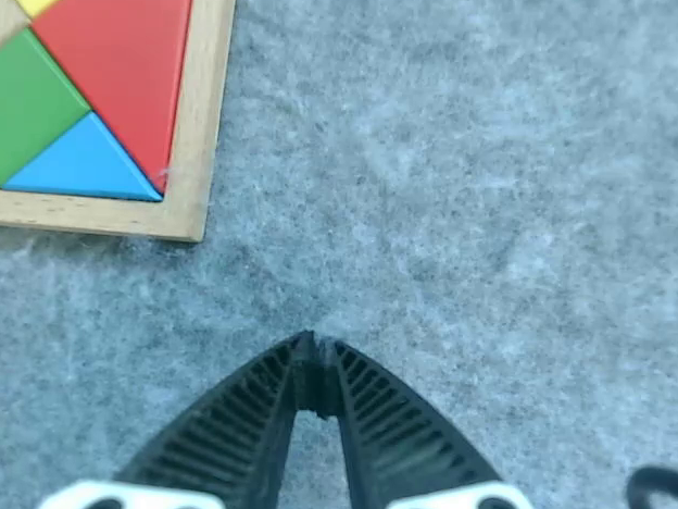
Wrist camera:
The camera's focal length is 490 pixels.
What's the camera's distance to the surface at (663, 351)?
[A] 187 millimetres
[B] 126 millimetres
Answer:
[B]
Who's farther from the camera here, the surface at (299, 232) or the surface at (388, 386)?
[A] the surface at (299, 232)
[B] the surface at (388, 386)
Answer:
[A]
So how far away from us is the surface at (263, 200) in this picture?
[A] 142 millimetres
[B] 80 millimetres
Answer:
[A]
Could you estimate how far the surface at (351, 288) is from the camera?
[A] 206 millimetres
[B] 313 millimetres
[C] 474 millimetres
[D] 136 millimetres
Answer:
[D]
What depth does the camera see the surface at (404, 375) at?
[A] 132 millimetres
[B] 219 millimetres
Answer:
[A]
